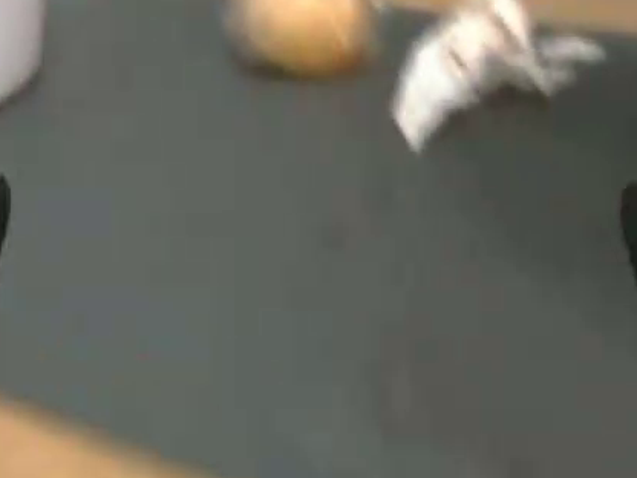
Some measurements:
- Depth of the spot at (401, 157) from the viewer? Report lengths in m. Roughly is fine. Digits only.
= 0.36
- I want to know how far the spot at (556, 173) is from the camera. Report lengths in m. Roughly is fine. Digits only.
= 0.35
- Need to know if the spot at (405, 0) is further from the camera than the spot at (86, 218). Answer yes or no.
= yes
- Range to the spot at (57, 43)? Report lengths in m. Roughly is fine. Digits only.
= 0.50
